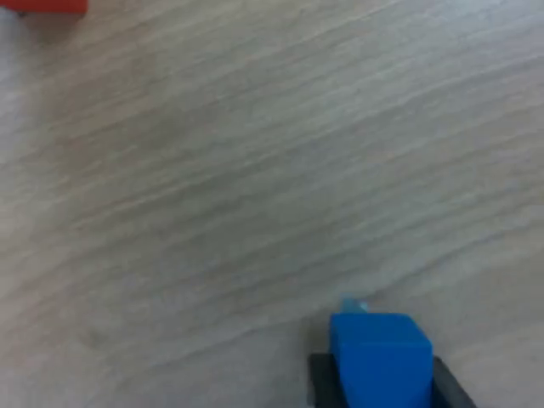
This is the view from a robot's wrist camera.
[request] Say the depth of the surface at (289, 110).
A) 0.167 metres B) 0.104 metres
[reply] A
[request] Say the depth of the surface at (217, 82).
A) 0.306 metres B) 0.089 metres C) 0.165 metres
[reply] C
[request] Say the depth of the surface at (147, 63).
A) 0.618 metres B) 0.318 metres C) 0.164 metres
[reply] C
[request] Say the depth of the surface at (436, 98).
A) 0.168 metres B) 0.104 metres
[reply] A
